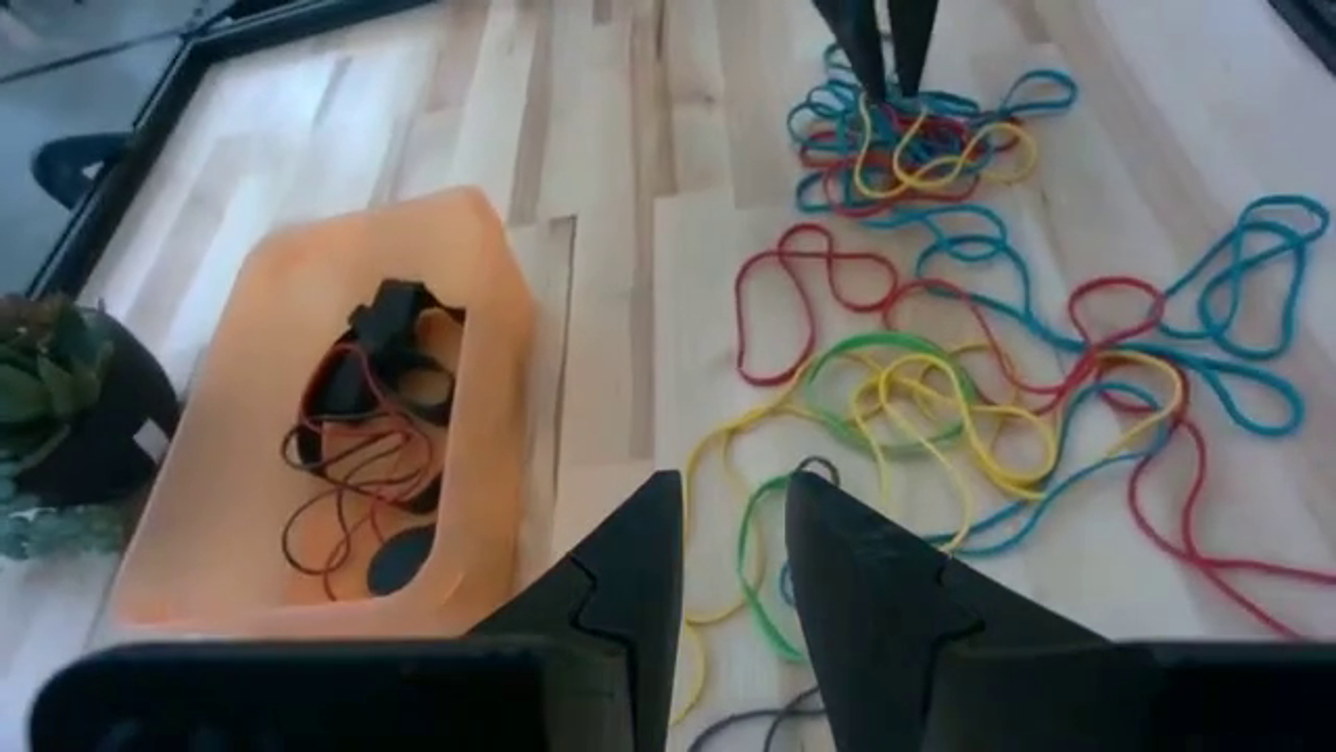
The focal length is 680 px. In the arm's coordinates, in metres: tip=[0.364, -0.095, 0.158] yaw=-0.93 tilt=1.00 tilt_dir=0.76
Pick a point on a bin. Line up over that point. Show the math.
Bin: pixel (228, 356)
Going straight down, the gripper lands at: (788, 698)
Offset right in the picture ≈ -0.227 m
Offset up in the picture ≈ 0.136 m
Picture right, in the arm's axes = (cos(yaw), sin(yaw)) = (cos(-0.93), sin(-0.93)) = (0.598, -0.802)
Picture up, in the arm's axes = (-sin(yaw), cos(yaw)) = (0.802, 0.598)
Move = offset right × picture right + offset up × picture up = -0.227 × (0.598, -0.802) + 0.136 × (0.802, 0.598) = (-0.027, 0.263) m
Target = tip + move = (0.364, -0.095) + (-0.027, 0.263) = (0.337, 0.168) m
Length of the move = √((-0.027)² + 0.263²) = 0.264 m
Lined up before the move (within 0.02 m)? 0.264 ≥ 0.02, so no
